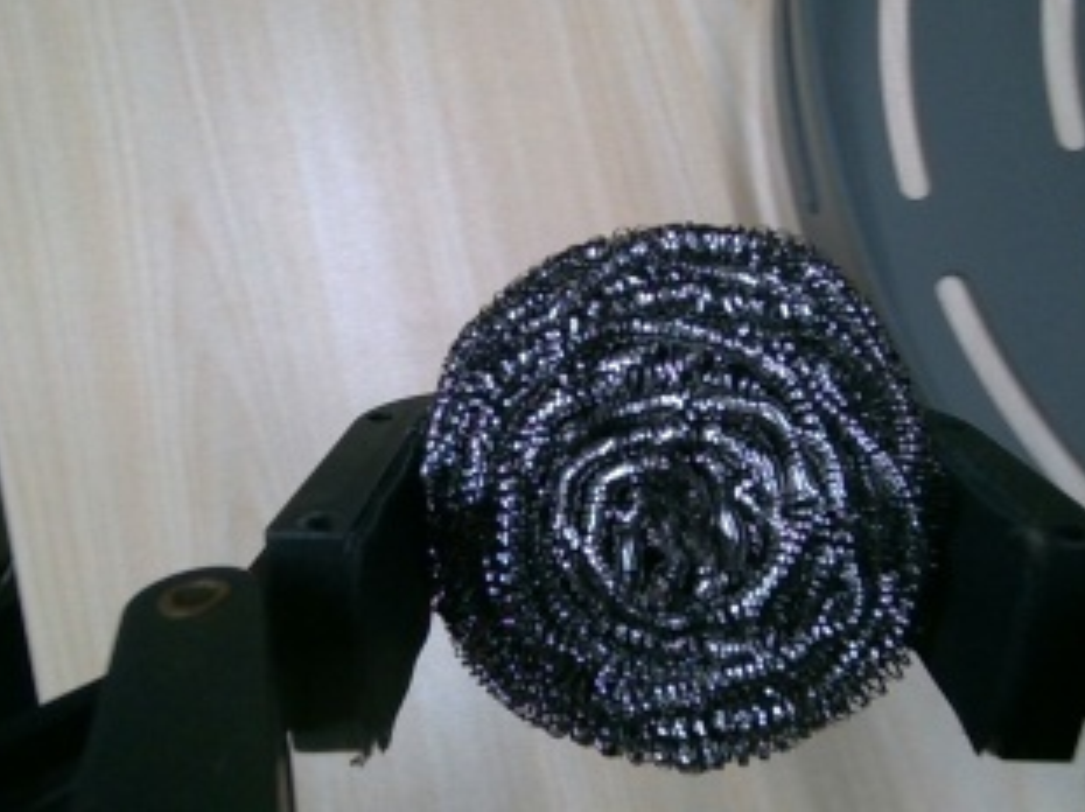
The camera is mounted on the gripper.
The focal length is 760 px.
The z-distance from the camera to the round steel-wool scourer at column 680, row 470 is 6.6 cm.
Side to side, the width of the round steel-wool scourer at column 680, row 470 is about 4.9 cm.
